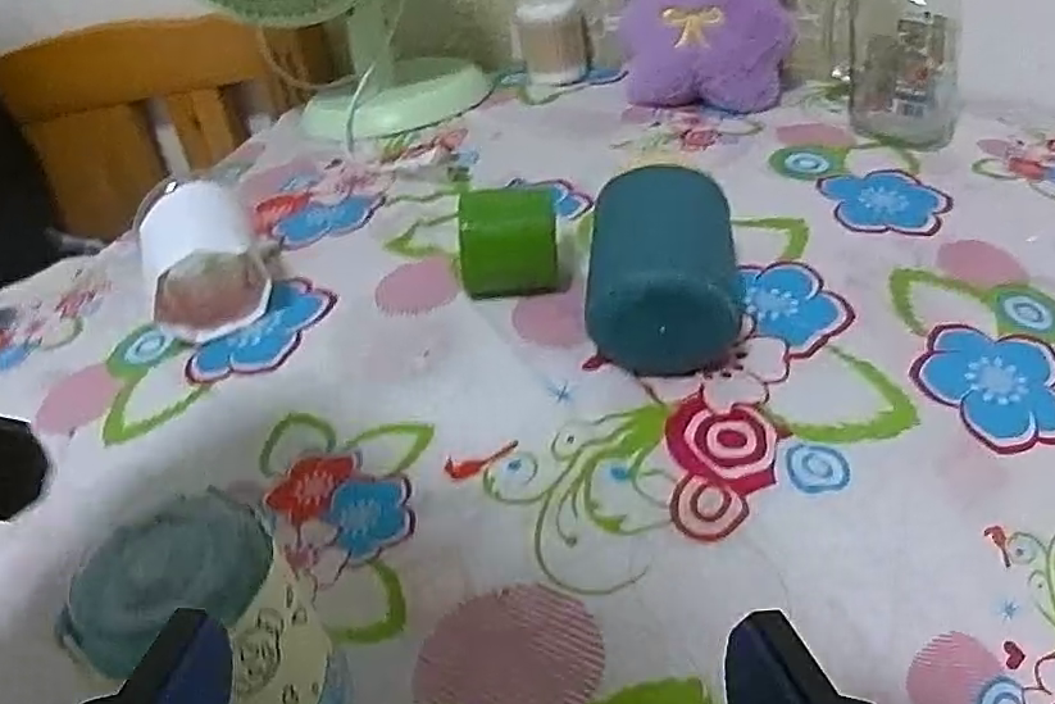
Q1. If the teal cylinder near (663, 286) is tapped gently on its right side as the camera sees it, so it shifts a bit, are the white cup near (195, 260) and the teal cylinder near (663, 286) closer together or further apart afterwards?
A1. closer together

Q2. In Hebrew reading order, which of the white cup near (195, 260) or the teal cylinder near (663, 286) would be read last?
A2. the white cup

